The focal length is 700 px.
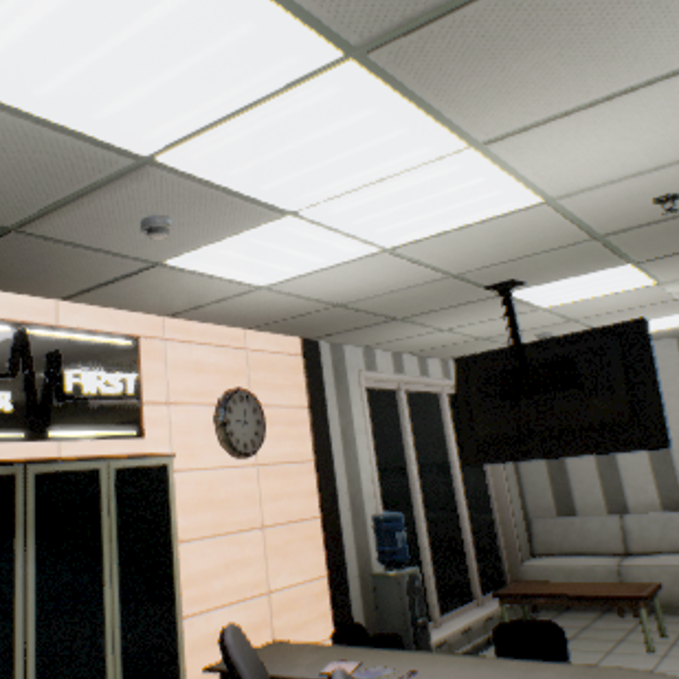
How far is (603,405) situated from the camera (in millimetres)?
5045

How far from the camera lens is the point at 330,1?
6.34ft

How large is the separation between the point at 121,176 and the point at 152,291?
6.13ft

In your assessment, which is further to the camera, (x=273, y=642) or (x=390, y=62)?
(x=273, y=642)

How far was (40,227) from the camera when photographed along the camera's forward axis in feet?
10.7

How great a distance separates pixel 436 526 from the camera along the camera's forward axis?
29.7 feet

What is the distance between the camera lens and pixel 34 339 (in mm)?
4340

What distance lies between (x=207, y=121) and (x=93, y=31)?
66cm

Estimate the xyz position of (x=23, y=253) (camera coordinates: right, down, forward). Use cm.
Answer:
(-173, -47, 360)

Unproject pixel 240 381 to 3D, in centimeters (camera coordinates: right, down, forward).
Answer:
(-89, 33, 611)

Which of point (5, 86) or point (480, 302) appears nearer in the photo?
point (5, 86)

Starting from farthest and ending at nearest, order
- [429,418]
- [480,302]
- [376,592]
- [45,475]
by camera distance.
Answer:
[429,418] → [376,592] → [480,302] → [45,475]

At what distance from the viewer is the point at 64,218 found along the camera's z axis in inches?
126

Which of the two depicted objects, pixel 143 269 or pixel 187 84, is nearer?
pixel 187 84

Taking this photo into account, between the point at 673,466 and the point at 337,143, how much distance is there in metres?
8.68

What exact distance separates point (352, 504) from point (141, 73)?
5703mm

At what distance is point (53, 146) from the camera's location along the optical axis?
8.21ft

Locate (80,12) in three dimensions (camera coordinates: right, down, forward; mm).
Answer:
(-721, -912, 1792)

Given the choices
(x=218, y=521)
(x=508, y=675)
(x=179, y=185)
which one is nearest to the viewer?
(x=179, y=185)

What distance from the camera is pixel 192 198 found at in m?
3.19

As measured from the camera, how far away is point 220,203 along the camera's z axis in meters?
3.30

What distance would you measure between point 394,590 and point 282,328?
104 inches

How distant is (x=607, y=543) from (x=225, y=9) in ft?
31.9
